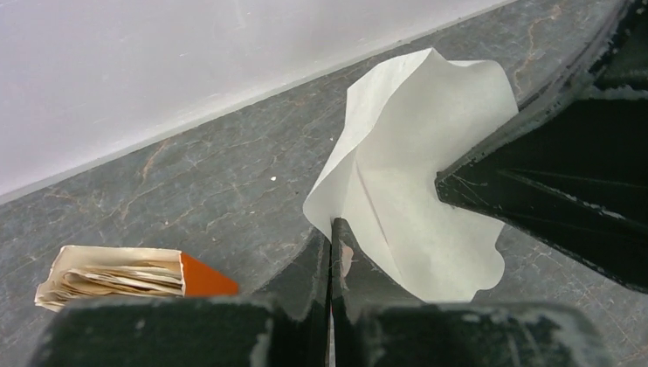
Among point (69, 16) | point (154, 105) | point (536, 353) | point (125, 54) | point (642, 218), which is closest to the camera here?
point (536, 353)

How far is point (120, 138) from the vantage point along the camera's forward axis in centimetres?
60.9

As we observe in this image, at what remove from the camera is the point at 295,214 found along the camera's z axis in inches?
19.21

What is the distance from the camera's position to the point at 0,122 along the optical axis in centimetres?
53.4

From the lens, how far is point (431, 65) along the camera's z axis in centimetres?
13.4

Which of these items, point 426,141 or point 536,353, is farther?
point 426,141

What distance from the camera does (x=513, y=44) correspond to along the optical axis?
55.3 centimetres

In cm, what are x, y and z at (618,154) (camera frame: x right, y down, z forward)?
(7.4, -0.7, 9.2)

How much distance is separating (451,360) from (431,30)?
0.650 meters

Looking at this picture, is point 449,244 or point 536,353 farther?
point 449,244

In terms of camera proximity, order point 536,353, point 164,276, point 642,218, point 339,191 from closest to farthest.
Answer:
point 536,353
point 642,218
point 339,191
point 164,276

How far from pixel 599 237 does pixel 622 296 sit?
1.140 ft

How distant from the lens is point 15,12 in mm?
436

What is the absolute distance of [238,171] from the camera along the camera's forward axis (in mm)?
541

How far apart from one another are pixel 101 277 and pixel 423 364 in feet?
1.325

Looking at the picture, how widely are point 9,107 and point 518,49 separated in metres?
0.721

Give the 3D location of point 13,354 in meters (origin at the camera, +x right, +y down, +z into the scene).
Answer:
(-0.380, 0.209, 0.474)

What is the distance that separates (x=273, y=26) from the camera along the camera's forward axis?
54.2 cm

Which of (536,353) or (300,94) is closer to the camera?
(536,353)

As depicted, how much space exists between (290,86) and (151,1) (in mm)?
220

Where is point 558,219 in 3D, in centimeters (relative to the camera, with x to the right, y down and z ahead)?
(7.5, 1.2, 11.8)

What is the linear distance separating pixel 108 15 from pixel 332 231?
0.482 m

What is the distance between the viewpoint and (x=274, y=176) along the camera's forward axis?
523 millimetres
